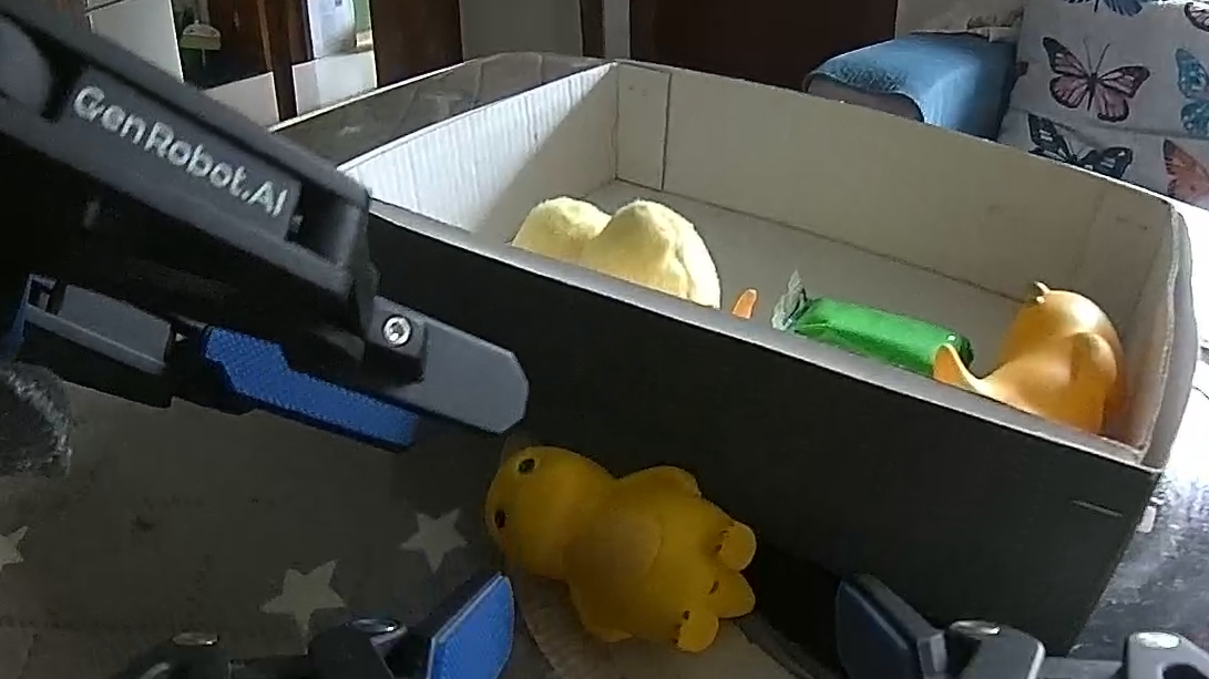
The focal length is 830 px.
A grasp on the yellow duck at <646, 558> requires a jaw opening of about 42 millimeters.
For the white box at <996, 513> versus the fluffy pale-yellow plush toy at <646, 243>, the deeper object is the fluffy pale-yellow plush toy.
The estimate for the length of the yellow duck at <646, 558> is 65 millimeters.
Of the yellow duck at <646, 558> and the green plastic packet at <898, 333>, the one in front from the camera's view is the yellow duck.
